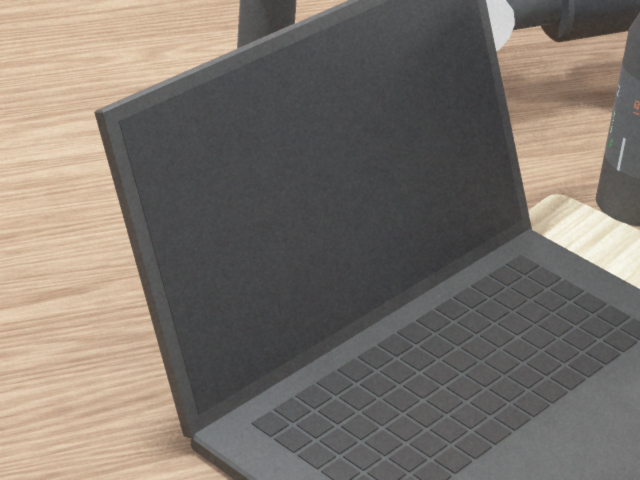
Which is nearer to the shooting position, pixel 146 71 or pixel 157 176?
pixel 157 176

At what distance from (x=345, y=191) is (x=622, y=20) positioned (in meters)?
0.356

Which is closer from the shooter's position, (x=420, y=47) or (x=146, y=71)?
(x=420, y=47)

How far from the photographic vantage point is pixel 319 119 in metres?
1.119

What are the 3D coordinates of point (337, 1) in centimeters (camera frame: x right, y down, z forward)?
(1.5, -20.6, 155.9)

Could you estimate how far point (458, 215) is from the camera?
47.90 inches

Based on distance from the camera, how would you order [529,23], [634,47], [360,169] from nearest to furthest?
[360,169] < [634,47] < [529,23]

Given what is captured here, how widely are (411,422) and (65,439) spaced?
8.15 inches

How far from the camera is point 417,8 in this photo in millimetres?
1174

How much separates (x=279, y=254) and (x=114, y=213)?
206 mm

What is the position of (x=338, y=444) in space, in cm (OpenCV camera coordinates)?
(1.1, 12.1, 106.7)

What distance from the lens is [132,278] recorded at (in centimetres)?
120.8

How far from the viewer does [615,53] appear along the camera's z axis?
1520mm

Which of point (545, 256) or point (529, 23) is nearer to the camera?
point (545, 256)

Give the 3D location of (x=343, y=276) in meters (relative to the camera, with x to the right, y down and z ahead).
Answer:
(0.015, 0.023, 1.144)

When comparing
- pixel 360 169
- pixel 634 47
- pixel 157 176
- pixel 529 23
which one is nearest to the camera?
pixel 157 176

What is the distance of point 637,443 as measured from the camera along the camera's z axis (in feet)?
3.576

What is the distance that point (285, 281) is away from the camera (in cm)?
110.8

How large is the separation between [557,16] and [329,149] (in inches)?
12.99

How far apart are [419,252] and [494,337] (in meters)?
0.077

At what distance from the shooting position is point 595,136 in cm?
140.6

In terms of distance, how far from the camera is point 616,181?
4.253ft

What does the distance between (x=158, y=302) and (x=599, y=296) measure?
12.94 inches
